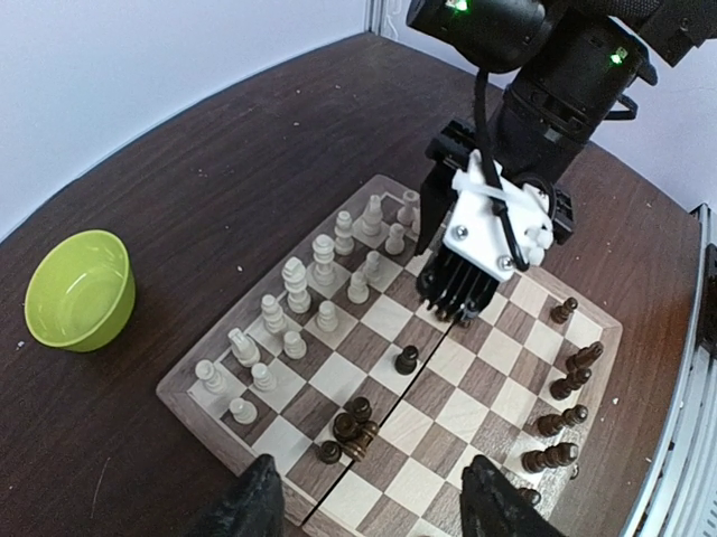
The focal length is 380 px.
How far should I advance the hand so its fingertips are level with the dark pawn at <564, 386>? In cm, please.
Close to 13.1 centimeters.
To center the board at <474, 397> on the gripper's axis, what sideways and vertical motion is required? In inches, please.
The in-plane displacement from the gripper axis to the board at <474, 397> amounts to 2.9 inches to the right and 3.8 inches down.
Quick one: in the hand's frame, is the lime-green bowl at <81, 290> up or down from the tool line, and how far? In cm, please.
The up/down offset of the lime-green bowl at <81, 290> from the tool axis, in gripper coordinates, is 4.1 centimeters down.
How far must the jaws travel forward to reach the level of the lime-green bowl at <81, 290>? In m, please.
Roughly 0.192 meters.
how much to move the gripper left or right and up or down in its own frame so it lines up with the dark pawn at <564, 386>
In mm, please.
To line the gripper up with the dark pawn at <564, 386> in its own frame, it should move 142 millimeters to the right and 88 millimeters down.
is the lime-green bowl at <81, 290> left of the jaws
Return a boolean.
True
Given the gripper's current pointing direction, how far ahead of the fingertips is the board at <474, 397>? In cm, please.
The board at <474, 397>: 13.7 centimeters.
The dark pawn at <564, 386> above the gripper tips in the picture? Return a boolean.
True.
